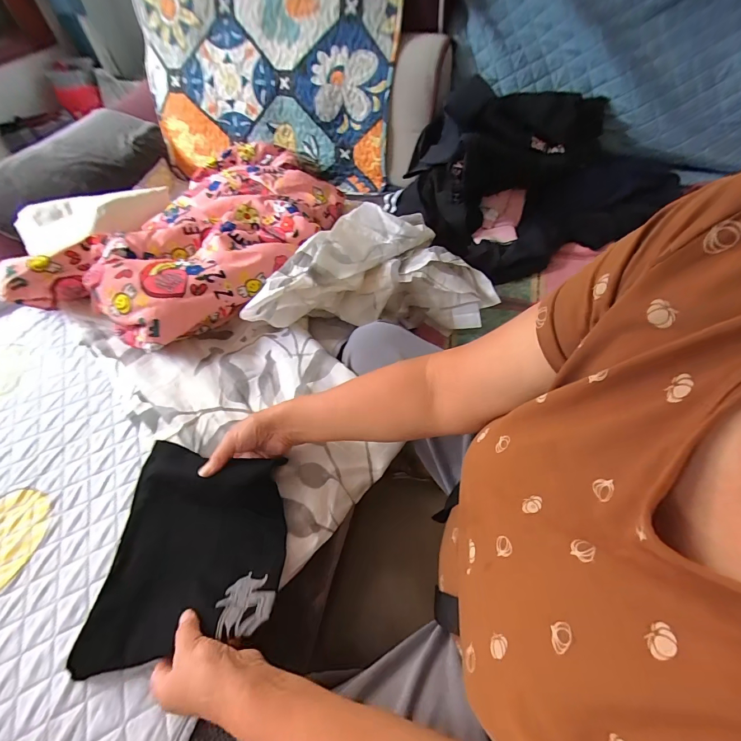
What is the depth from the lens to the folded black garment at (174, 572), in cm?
45.3
